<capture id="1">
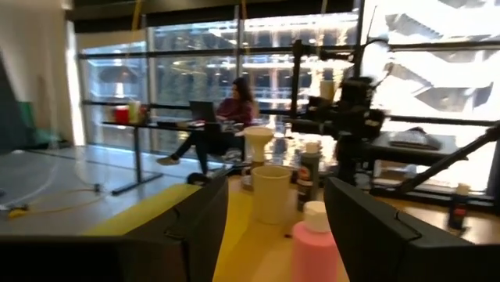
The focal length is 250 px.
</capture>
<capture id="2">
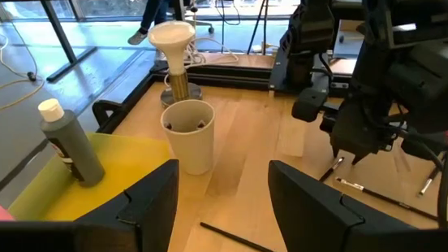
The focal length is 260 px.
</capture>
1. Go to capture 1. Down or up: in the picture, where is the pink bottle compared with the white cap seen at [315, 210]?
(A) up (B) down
(B) down
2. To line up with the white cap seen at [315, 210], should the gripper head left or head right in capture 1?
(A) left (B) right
(B) right
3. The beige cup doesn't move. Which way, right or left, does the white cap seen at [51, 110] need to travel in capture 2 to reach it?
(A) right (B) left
(A) right
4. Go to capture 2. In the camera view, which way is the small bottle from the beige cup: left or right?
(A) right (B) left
(B) left
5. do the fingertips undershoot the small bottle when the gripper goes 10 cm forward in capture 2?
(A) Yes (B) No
(A) Yes
